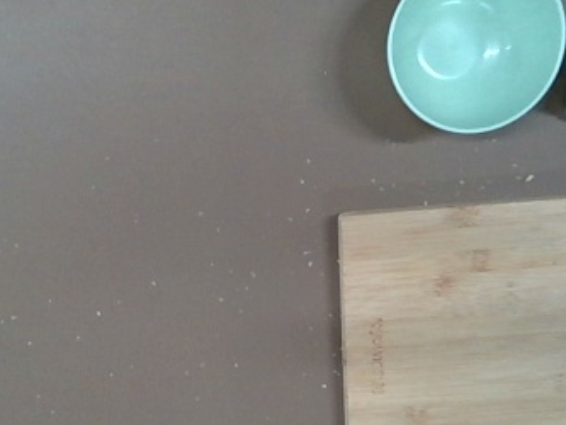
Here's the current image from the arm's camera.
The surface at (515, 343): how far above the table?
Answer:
about 15 mm
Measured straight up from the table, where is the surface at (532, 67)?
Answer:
about 43 mm
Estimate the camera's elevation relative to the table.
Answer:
about 530 mm
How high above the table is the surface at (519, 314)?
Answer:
about 15 mm
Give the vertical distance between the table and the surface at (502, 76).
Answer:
about 27 mm
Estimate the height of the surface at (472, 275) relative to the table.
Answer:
about 15 mm
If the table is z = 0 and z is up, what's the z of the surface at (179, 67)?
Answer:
about 0 mm
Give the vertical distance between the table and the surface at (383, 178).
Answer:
about 0 mm
